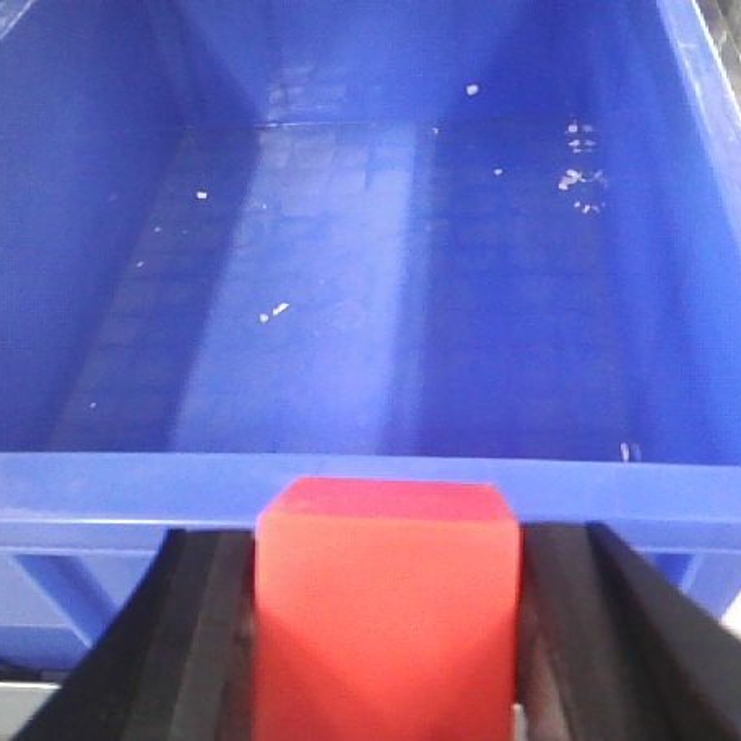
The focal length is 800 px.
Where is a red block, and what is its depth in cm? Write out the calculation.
Location: (387, 650)
Endpoints: (255, 624), (516, 632)
Size in pixels = √((516 − 255)² + (632 − 624)²) = 261 px
Actual size ≈ 3.2 cm
Distance from the camera = focal length × actual size / size in pixels = 800 × 3.2 / 261 = 9.8 cm
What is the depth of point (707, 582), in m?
0.247
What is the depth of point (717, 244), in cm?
28.4
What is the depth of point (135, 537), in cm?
21.5
